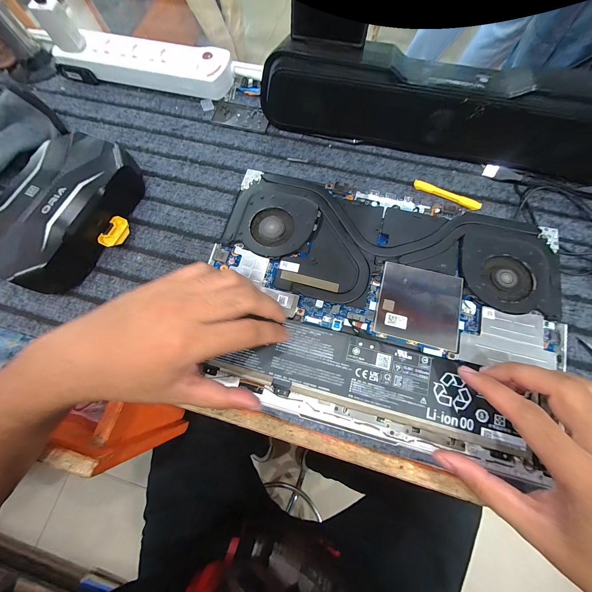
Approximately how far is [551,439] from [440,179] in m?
0.286

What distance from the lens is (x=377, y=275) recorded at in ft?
0.855

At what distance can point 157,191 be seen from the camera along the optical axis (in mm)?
324

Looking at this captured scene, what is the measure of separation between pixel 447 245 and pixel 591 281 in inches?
6.47

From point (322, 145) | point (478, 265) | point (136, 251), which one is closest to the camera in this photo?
point (478, 265)

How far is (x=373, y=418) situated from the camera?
229 millimetres

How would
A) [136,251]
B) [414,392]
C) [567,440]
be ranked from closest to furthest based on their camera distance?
[567,440] < [414,392] < [136,251]

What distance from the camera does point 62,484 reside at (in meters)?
0.906

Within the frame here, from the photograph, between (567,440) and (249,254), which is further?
(249,254)

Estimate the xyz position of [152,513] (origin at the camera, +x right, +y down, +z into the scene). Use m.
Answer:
(-0.241, 0.365, 0.418)

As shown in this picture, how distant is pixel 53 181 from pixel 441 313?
1.408 feet

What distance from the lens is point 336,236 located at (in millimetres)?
271

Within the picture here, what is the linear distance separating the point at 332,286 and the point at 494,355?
0.161 m

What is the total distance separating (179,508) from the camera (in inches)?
14.99

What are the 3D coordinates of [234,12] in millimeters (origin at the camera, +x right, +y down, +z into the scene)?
(-321, -1472, 1296)

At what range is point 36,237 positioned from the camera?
24.9 centimetres

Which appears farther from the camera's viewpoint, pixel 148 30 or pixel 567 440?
pixel 148 30

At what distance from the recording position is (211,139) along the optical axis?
347 millimetres

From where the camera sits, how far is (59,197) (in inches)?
10.42

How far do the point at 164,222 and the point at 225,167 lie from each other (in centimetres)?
10.8

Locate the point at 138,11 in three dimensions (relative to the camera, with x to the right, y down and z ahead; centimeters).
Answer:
(-72.8, -131.1, 115.3)

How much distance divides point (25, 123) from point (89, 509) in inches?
47.44

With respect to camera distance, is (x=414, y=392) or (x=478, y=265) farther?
(x=478, y=265)
